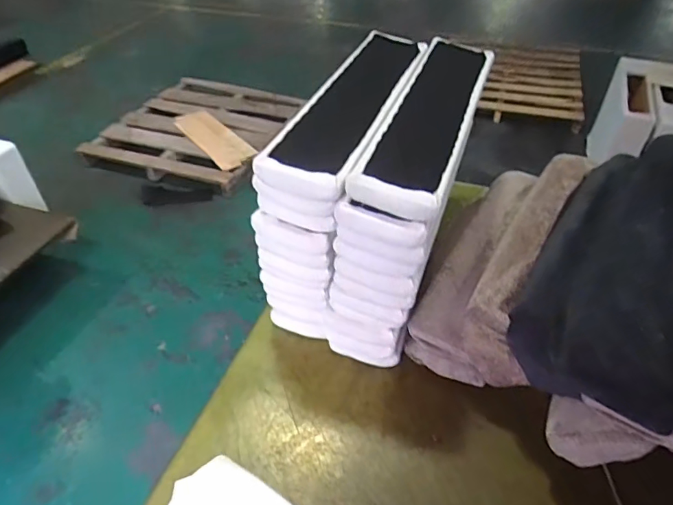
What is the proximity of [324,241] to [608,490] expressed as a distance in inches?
21.56

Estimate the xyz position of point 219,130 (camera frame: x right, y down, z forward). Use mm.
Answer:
(-623, -653, 2553)

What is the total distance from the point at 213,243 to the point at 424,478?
5.556ft

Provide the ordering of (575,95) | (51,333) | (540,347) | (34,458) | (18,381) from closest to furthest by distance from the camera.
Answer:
(540,347) < (34,458) < (18,381) < (51,333) < (575,95)

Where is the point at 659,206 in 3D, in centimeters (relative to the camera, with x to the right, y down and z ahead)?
(44.7, -6.4, 66.4)

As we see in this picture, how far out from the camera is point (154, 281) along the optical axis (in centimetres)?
208.9

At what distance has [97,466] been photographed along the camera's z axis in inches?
60.04

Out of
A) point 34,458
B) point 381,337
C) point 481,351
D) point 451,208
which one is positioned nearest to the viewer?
point 481,351

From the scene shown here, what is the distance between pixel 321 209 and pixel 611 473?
571 mm

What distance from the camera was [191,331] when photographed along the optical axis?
190.9 cm

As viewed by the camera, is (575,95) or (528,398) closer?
(528,398)

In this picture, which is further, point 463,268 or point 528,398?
point 463,268

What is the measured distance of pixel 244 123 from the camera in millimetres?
2551

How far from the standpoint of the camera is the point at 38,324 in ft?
6.315

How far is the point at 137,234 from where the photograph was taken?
227.5 centimetres

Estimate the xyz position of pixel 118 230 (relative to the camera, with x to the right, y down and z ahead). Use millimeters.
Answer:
(-1044, -104, 2296)

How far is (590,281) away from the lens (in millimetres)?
589

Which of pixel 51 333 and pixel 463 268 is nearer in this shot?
pixel 463 268

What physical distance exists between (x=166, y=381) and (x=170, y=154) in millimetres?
1377

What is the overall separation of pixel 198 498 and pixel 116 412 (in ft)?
3.796

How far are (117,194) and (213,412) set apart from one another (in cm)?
201.7

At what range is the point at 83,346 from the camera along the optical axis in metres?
1.867

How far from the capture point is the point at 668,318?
522 mm
